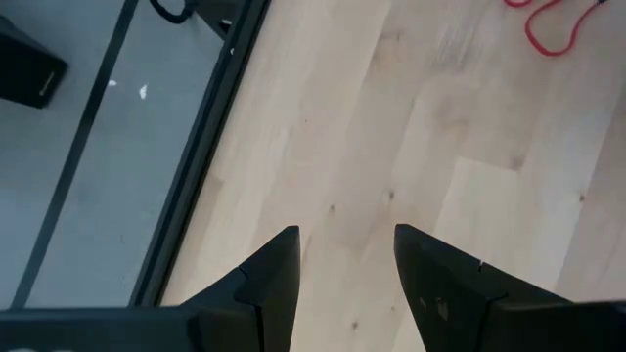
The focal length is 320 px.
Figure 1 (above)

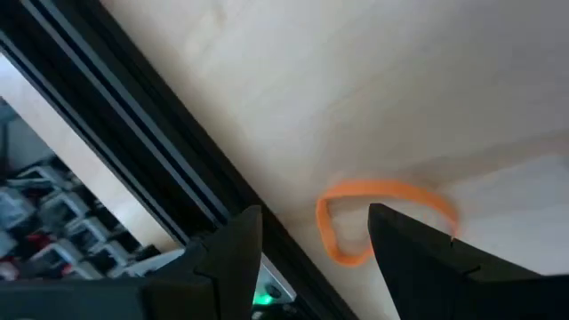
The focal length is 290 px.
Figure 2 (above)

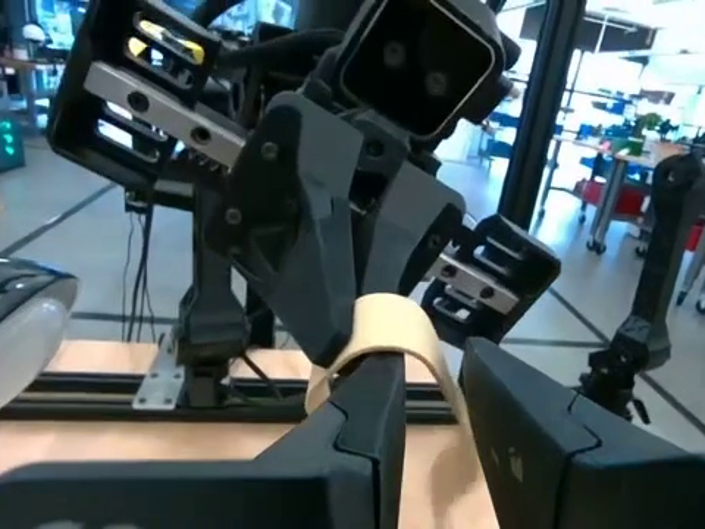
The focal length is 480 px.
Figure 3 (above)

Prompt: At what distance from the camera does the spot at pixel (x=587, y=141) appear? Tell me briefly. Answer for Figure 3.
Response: Around 4370 millimetres.

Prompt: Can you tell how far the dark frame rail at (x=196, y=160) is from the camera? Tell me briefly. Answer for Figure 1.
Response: 282 millimetres or so.

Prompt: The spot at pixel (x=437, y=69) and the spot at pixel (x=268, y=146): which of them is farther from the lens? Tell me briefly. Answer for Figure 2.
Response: The spot at pixel (x=268, y=146) is farther.

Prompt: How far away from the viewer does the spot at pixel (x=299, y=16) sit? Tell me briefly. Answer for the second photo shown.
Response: 100 millimetres.

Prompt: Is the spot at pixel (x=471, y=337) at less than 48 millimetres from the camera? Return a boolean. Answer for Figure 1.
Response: False

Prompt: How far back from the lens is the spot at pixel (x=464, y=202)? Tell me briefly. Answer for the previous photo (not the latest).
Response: 107 millimetres, roughly.

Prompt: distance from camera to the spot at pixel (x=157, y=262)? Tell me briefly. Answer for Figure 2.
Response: Around 220 millimetres.

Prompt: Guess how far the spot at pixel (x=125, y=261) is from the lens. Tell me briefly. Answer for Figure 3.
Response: 3037 millimetres from the camera.

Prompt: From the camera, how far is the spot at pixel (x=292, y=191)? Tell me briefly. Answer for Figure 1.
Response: The depth is 275 millimetres.

